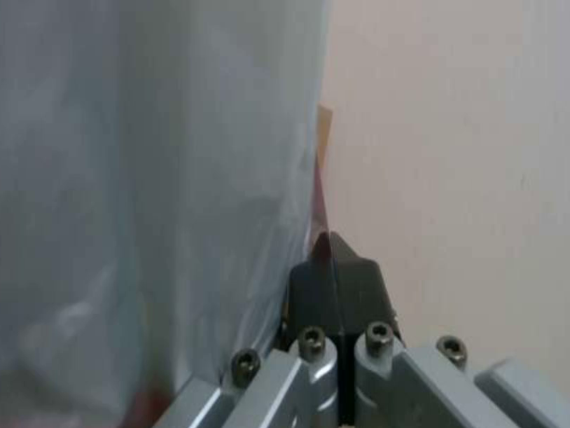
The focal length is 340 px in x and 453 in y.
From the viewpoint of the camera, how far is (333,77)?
25.13 inches

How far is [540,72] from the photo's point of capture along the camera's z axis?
559mm

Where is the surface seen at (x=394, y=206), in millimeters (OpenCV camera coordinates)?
(213, -11, 651)

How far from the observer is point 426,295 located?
2.178ft

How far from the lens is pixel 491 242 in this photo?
62.0 centimetres

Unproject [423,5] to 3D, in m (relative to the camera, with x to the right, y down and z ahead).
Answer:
(0.244, -0.275, 0.586)

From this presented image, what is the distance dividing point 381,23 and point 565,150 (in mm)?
366

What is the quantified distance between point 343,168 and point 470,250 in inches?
10.62

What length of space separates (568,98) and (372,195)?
35.5 cm

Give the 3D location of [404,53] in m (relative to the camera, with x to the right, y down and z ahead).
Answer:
(0.215, -0.217, 0.604)

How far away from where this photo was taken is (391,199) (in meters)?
0.649

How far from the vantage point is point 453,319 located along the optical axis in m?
0.659

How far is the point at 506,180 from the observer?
0.598 meters

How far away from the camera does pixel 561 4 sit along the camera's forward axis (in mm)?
538

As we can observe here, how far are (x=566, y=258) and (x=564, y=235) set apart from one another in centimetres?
3.5

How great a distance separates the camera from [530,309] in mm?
622

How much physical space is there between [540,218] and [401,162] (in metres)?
0.263

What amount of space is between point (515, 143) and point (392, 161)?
0.706 feet
